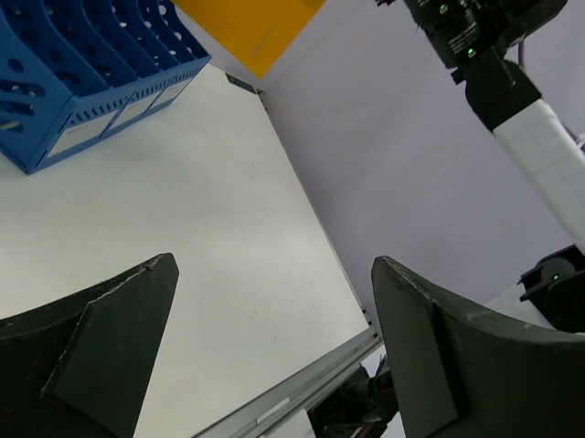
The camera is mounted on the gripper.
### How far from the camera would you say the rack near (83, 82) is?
Roughly 14.7 inches.

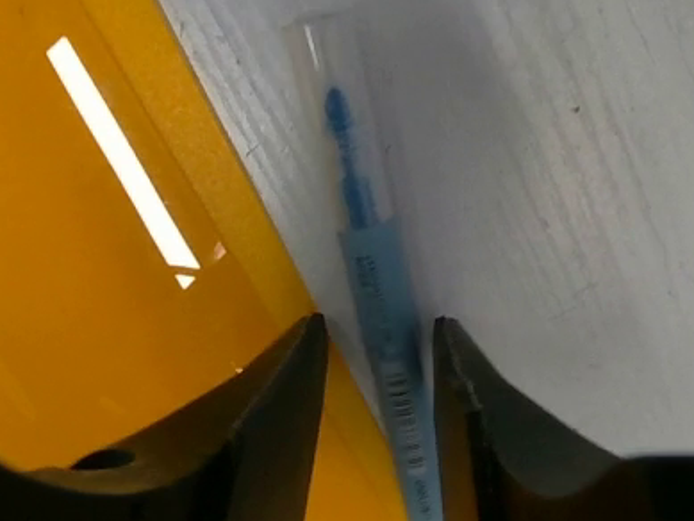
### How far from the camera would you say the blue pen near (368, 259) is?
Roughly 5.4 inches.

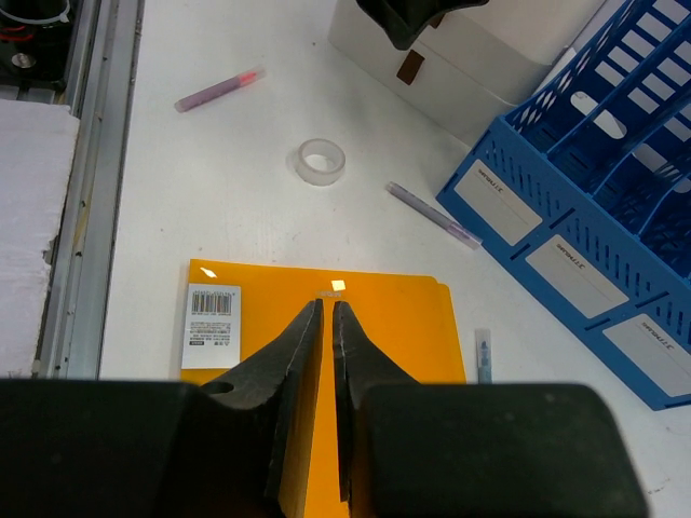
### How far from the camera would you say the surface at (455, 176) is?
Roughly 17.6 inches.

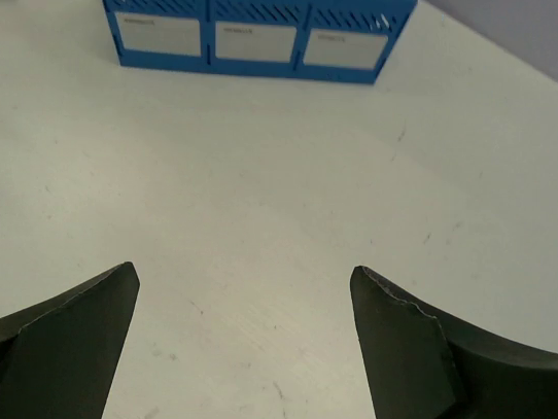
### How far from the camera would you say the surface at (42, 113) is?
Roughly 17.6 inches.

